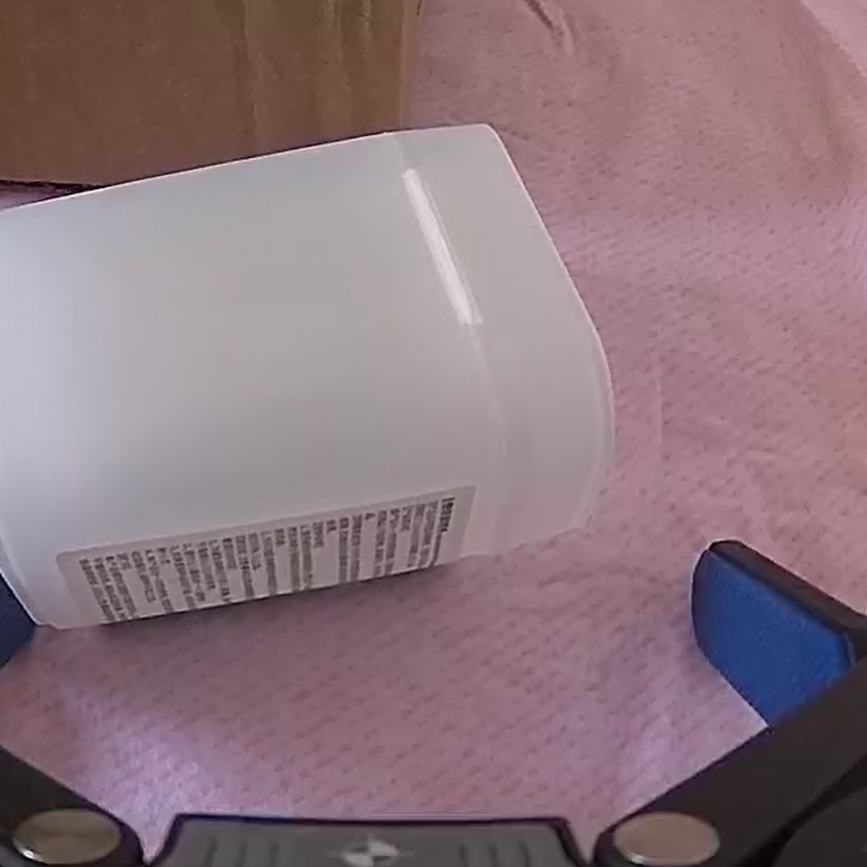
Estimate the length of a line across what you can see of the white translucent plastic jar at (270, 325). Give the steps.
True size: about 6.1 cm
Edges: (240, 161), (320, 589)
Size in pixels = sqrt((320 - 240)^2 + (589 - 161)^2) = 435 px
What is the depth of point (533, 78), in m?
0.24
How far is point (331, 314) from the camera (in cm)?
12.9
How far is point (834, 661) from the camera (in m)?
0.09
